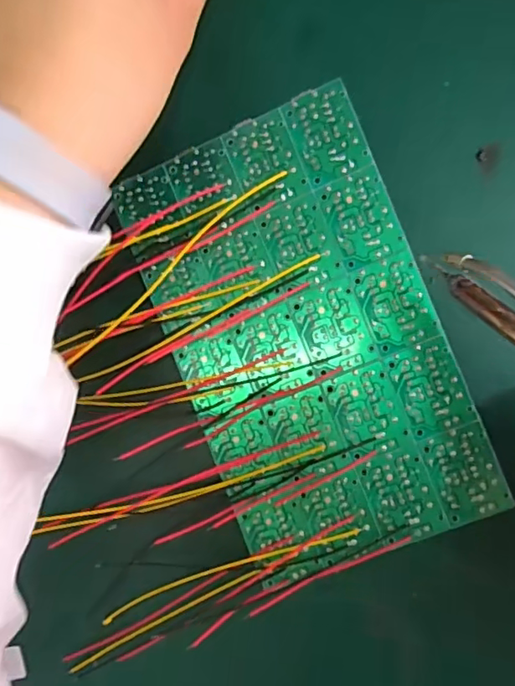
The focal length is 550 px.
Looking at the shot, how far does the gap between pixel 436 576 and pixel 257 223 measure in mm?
163

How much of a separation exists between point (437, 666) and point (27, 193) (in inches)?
9.14

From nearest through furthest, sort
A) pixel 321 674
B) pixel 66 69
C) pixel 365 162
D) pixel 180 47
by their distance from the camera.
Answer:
1. pixel 66 69
2. pixel 180 47
3. pixel 365 162
4. pixel 321 674

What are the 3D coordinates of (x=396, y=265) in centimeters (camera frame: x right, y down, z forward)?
(5.4, -2.9, 20.6)

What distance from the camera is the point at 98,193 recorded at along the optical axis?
176mm

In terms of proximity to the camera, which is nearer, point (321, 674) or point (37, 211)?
point (37, 211)

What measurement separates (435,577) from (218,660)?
0.099m

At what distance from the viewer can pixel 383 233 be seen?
207mm

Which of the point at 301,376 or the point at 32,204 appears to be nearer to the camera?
the point at 32,204

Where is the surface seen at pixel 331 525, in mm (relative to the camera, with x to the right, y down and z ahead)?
(30, 72, 212)

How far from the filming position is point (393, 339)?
0.680 feet

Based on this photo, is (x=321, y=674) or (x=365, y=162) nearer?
(x=365, y=162)

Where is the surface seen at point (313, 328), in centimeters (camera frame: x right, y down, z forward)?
(2.3, -0.5, 21.4)

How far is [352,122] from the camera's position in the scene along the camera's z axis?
0.209m

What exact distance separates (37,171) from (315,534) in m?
0.158

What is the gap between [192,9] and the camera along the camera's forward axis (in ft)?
0.618

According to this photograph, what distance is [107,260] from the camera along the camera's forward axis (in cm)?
22.6

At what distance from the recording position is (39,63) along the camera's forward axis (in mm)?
156

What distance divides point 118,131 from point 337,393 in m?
0.119

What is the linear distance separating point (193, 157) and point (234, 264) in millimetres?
46

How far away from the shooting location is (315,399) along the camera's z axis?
21.4cm

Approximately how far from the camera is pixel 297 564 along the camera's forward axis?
213 millimetres

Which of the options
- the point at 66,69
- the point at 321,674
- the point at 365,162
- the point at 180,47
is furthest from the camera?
the point at 321,674
